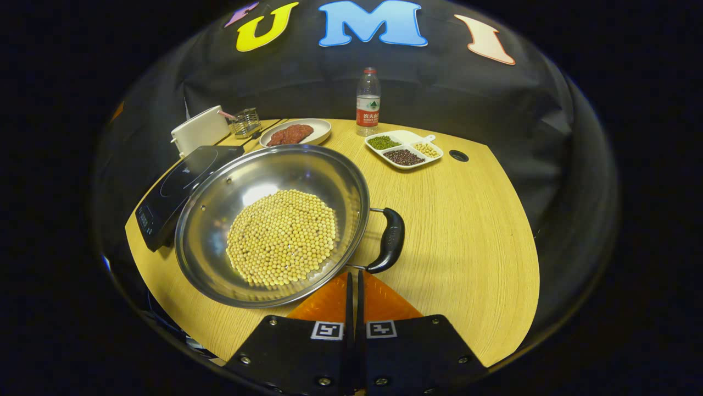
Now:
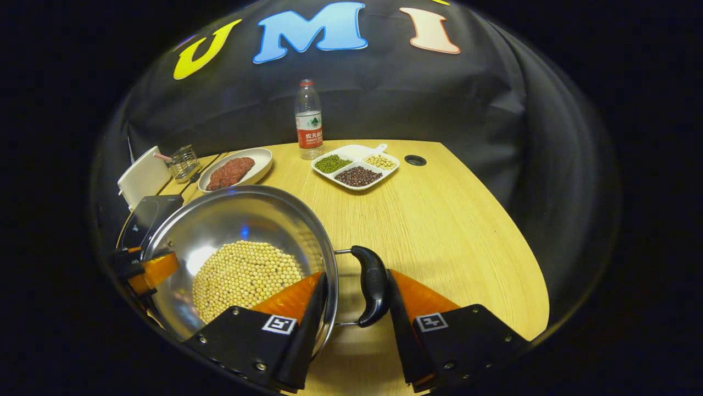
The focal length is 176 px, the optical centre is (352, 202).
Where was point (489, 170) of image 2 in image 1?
[529, 183]
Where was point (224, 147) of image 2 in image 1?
[285, 114]
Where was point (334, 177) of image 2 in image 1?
[382, 153]
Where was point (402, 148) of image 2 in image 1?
[449, 142]
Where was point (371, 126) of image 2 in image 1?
[425, 118]
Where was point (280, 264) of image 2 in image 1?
[321, 215]
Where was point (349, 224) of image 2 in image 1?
[387, 193]
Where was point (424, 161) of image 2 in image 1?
[466, 158]
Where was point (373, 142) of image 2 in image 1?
[423, 132]
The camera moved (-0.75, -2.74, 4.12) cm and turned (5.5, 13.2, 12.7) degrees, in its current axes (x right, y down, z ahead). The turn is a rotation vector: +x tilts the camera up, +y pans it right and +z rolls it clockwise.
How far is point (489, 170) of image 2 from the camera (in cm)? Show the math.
Same point in image 1: (529, 183)
Lens distortion: too large to triangulate
Depth by eye ≈ 48.7 cm
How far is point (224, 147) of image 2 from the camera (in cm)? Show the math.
Same point in image 1: (285, 114)
Lens distortion: too large to triangulate
Depth by eye ≈ 48.6 cm
